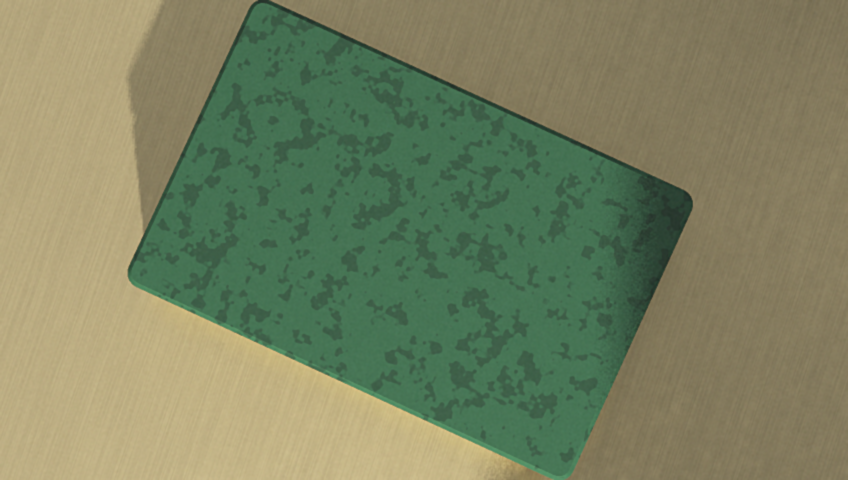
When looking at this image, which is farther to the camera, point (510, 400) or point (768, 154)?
point (768, 154)

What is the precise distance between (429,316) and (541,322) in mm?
23

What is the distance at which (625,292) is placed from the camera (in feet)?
1.251

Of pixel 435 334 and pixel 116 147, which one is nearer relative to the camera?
pixel 435 334

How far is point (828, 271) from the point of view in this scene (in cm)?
41.1

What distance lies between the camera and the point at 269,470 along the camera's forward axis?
409 millimetres

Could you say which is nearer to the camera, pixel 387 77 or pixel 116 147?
pixel 387 77

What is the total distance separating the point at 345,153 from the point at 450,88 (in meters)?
0.026

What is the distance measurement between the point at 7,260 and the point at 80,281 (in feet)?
0.056

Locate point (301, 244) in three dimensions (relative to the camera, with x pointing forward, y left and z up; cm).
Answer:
(38.2, 2.6, -0.1)

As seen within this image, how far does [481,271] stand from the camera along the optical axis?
381mm

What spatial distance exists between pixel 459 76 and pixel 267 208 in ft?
0.195

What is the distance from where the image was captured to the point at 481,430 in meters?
0.380

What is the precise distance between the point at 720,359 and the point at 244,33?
0.128 m

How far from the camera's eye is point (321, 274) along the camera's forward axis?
382 millimetres

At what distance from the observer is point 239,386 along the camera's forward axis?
0.410 metres

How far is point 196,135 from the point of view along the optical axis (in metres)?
0.383

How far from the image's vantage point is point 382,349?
0.381 meters

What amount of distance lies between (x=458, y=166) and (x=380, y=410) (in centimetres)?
6.3

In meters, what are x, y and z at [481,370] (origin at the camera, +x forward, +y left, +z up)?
(0.381, -0.012, -0.027)

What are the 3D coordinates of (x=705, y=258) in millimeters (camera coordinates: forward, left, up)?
(411, -63, -4)
